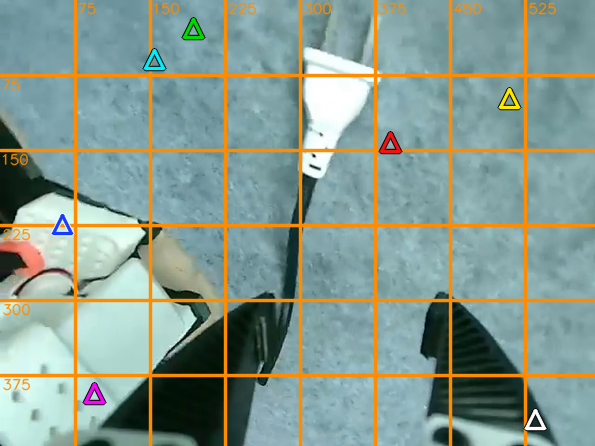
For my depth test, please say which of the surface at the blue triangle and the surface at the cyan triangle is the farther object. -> The surface at the blue triangle
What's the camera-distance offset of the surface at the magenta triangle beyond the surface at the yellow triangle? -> 1.1 inches
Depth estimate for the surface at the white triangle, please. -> 3.1 inches
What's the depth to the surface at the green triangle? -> 5.6 inches
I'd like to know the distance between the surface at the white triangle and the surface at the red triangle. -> 3.6 inches
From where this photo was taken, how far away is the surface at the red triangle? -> 5.6 inches
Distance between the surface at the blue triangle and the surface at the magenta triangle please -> 3.1 inches
